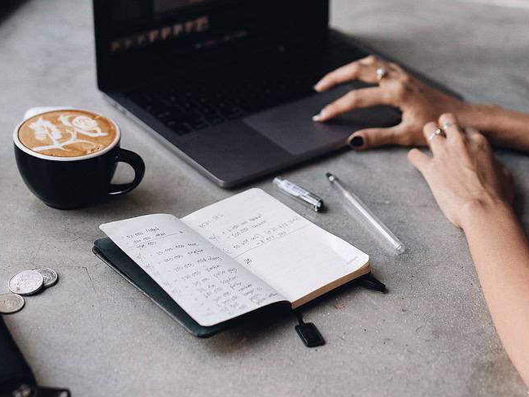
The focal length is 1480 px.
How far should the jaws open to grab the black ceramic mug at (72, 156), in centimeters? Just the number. 10
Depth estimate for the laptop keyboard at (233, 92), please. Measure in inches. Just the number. 52
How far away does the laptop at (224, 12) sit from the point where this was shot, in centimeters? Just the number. 141
